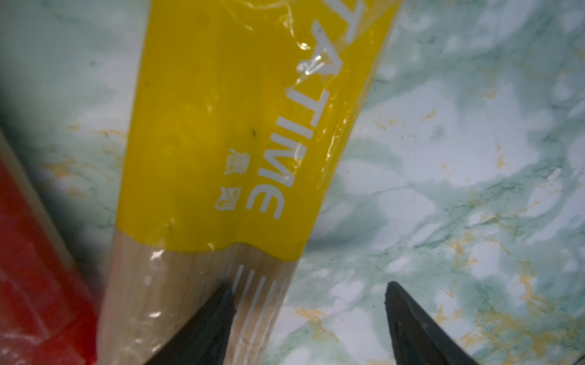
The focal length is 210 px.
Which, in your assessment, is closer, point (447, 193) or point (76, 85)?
point (76, 85)

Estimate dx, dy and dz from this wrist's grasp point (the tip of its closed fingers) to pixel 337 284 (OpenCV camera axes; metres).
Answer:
(0.019, 0.013, 0.035)

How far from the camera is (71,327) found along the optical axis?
8.5 centimetres

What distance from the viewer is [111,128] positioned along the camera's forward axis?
8.6 centimetres

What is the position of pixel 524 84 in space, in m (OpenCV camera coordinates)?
(0.125, -0.051, 0.119)

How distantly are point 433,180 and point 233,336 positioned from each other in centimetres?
13.2

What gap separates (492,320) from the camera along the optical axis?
168mm

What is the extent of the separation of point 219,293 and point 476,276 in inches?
6.92

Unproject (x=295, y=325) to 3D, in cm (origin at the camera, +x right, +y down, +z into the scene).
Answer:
(-0.9, 8.9, 13.0)

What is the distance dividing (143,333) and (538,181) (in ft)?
0.766

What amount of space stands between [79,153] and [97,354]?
3.05 inches

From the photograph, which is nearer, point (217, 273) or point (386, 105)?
point (217, 273)

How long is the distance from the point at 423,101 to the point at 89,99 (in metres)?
0.152

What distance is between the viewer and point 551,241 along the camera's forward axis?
15.9 cm

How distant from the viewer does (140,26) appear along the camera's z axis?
7.9 cm

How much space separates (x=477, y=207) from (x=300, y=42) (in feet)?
0.475

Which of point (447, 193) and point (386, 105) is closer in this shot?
point (386, 105)

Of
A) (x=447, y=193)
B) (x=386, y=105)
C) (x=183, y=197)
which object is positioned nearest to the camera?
(x=183, y=197)

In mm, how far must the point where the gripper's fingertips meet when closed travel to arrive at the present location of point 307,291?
35

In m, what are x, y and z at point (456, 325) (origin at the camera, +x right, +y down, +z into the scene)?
(0.115, 0.110, 0.161)

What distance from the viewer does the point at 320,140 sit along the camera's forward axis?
0.087 meters

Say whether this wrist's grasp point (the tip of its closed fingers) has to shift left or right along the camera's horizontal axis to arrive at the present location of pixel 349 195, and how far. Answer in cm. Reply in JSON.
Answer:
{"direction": "right", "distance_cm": 2.4}

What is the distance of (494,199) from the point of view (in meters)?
0.137

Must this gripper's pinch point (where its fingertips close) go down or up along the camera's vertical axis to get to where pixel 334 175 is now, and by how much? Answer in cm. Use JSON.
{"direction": "up", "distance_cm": 5.1}

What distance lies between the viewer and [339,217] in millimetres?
118

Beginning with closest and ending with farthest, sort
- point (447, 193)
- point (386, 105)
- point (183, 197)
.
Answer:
point (183, 197), point (386, 105), point (447, 193)

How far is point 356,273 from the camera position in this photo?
13.0 centimetres
